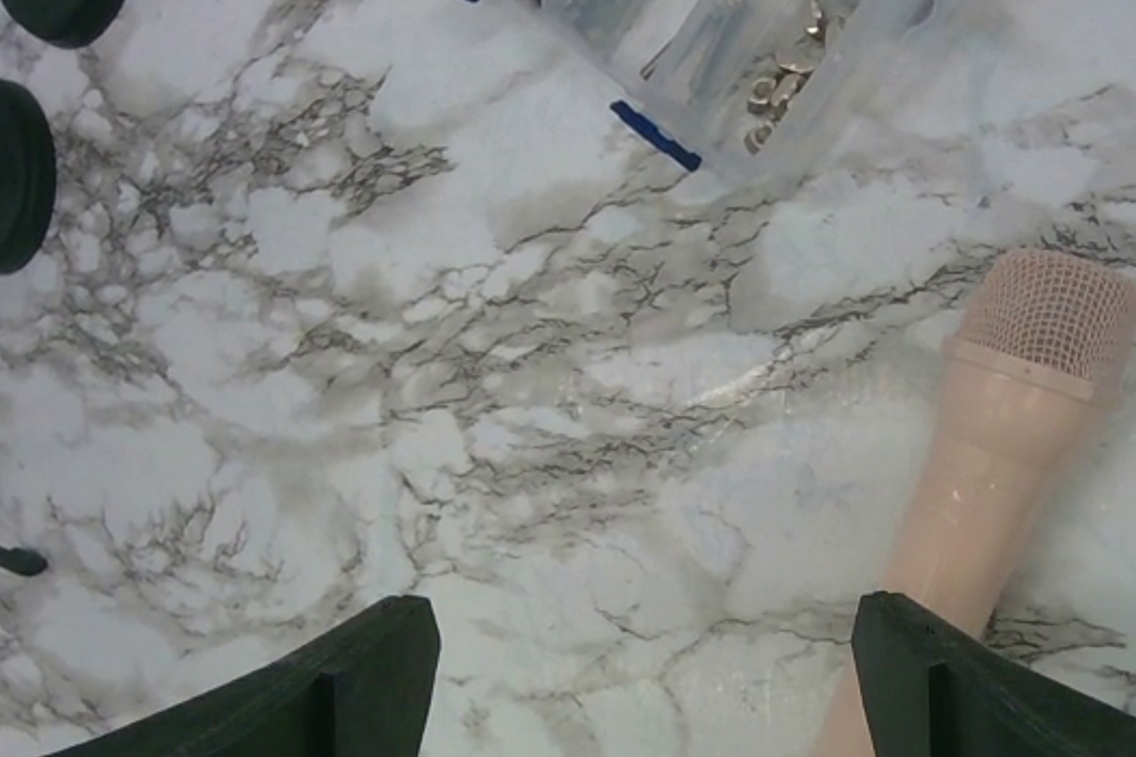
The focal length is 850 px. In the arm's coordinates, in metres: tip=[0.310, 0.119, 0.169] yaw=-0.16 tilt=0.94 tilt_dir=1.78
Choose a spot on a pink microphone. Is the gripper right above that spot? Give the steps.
Pink microphone: at (964, 544)
Going straight down, the gripper lands at: (862, 547)
Gap right in the picture ≈ 0.039 m
Gap up in the picture ≈ 0.004 m
Picture right, in the arm's axes = (cos(yaw), sin(yaw)) = (cos(-0.16), sin(-0.16)) = (0.987, -0.159)
Picture up, in the arm's axes = (-sin(yaw), cos(yaw)) = (0.159, 0.987)
Move = gap right × picture right + gap up × picture up = 0.039 × (0.987, -0.159) + 0.004 × (0.159, 0.987) = (0.039, -0.002) m
Goal = tip + move = (0.310, 0.119) + (0.039, -0.002) = (0.349, 0.117) m
Length of the move = √(0.039² + (-0.002)²) = 0.039 m
Lined up (within 0.02 m)? 0.039 ≥ 0.02, so no
